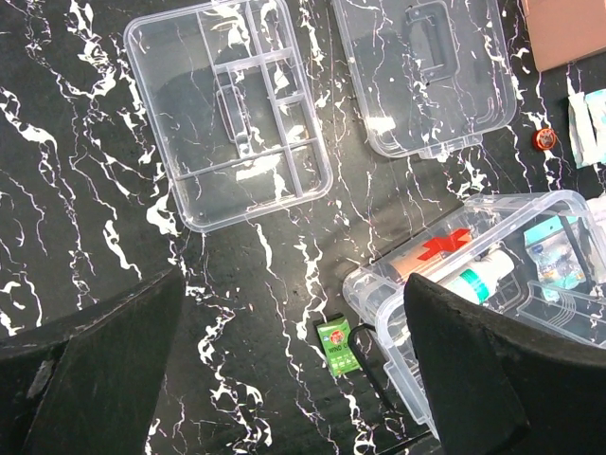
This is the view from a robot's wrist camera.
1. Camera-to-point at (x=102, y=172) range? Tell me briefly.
The point at (x=102, y=172) sits about 366 millimetres away.
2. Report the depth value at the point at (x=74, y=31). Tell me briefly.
Close to 350 millimetres.
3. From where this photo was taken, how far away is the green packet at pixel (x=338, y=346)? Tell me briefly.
Around 402 millimetres.
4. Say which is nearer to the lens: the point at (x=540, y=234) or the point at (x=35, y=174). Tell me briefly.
Should be the point at (x=35, y=174).
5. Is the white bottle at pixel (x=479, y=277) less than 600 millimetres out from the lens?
yes
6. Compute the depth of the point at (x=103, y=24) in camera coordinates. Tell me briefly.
Estimated at 353 millimetres.
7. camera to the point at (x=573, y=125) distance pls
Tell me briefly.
The camera is 437 millimetres from the point at (x=573, y=125).
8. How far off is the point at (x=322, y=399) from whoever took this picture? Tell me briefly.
I'd estimate 428 millimetres.
